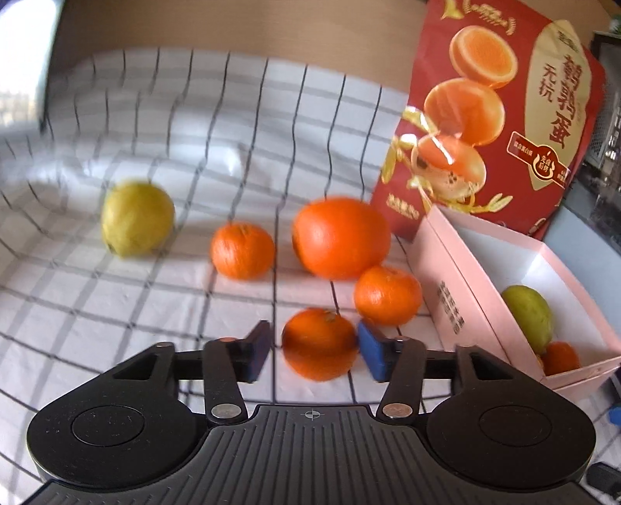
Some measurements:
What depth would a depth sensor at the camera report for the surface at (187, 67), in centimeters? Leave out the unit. 27.6
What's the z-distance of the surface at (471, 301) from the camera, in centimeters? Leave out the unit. 18.4
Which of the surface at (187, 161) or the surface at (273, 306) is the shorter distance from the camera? surface at (273, 306)
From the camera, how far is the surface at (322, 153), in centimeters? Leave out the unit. 33.1
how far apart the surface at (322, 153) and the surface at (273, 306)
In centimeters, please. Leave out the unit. 20.6
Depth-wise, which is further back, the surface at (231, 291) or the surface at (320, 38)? surface at (320, 38)
